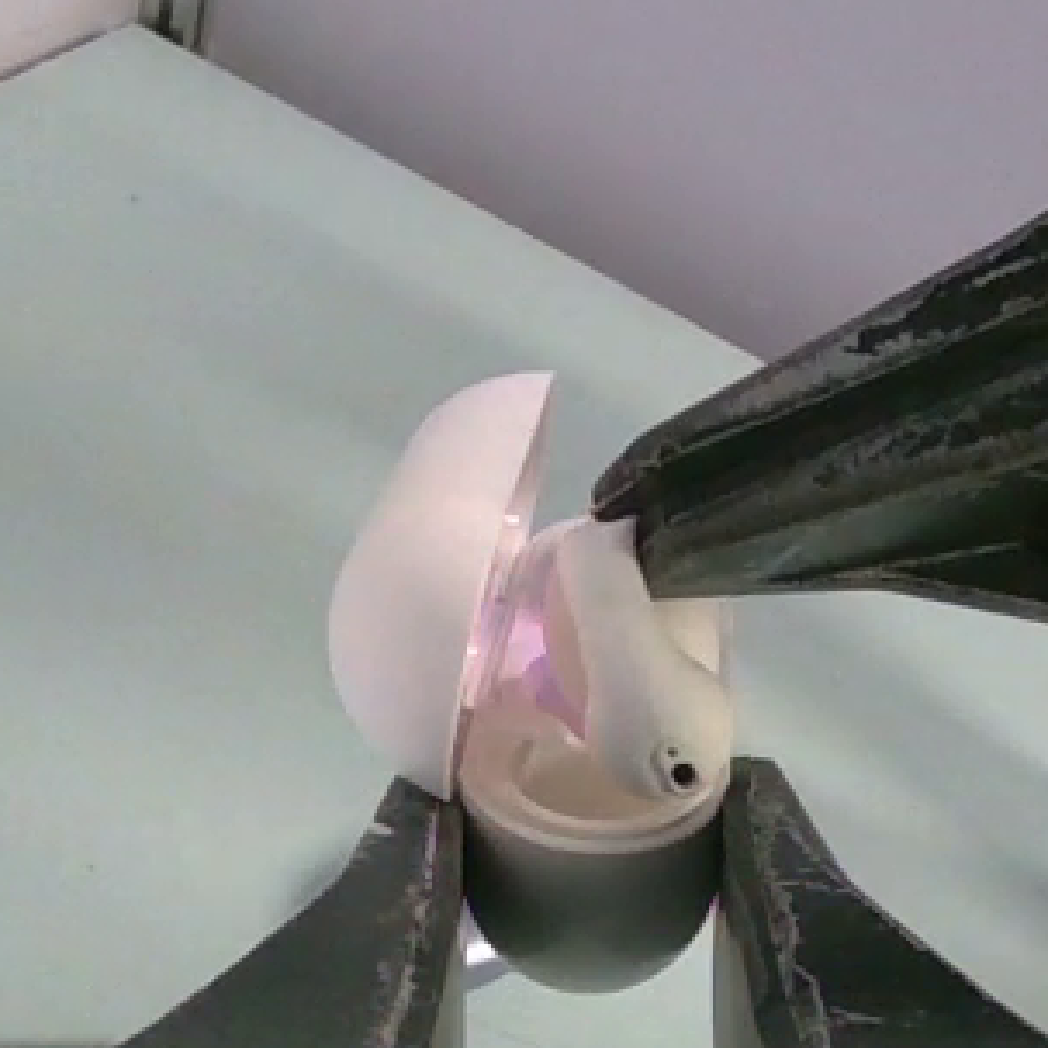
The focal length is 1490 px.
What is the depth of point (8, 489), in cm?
55.5
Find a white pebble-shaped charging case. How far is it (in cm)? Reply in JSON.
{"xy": [451, 634], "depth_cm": 12.7}
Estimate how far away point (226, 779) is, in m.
0.501
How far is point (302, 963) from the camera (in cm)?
9.3
